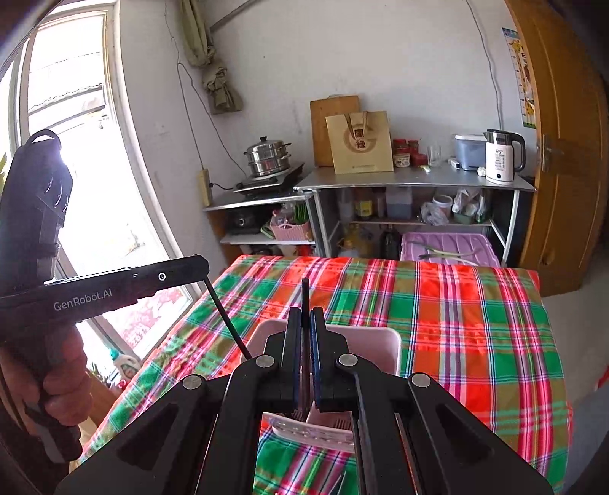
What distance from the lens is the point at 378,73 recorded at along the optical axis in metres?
0.998

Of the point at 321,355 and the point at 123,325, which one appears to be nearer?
the point at 321,355

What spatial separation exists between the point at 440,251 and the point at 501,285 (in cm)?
79.4

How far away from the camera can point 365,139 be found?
1.034m

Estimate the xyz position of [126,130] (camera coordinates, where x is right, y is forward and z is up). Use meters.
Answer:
(-0.965, 0.871, 0.688)

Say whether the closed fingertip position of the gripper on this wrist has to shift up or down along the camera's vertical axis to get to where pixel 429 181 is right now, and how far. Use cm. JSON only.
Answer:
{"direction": "up", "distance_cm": 36.2}

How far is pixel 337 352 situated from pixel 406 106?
144.1cm

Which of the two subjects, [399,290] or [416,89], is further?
[416,89]

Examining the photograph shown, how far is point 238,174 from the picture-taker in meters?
1.617

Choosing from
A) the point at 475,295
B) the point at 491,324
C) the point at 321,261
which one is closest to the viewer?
the point at 491,324

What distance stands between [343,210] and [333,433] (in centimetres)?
131.9

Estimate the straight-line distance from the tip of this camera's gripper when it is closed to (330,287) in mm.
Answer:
355

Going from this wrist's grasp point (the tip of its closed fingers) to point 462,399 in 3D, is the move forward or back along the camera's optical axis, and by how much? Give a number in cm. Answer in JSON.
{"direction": "forward", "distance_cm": 8.3}

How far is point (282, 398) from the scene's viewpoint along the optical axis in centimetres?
6.4

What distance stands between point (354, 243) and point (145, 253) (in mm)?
2998

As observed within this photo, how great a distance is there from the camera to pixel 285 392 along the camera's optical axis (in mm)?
67

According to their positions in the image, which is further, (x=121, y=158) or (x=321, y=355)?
(x=121, y=158)

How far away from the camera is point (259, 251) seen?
5.451 ft

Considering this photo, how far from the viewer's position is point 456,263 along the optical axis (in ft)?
3.135

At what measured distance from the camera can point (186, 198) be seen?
1.255 metres

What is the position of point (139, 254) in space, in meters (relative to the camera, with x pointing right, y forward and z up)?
(-2.467, 2.935, 0.015)

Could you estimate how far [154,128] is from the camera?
0.973 m

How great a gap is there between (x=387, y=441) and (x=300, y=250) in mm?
1542

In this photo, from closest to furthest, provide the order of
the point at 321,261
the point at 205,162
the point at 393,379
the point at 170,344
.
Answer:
the point at 393,379 → the point at 170,344 → the point at 321,261 → the point at 205,162

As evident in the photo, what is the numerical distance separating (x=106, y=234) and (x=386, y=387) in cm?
372.6

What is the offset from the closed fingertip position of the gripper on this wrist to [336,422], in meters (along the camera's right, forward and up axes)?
(0.043, 0.115, -0.178)

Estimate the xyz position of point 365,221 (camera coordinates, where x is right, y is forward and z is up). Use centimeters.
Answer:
(38.3, 139.3, 21.1)
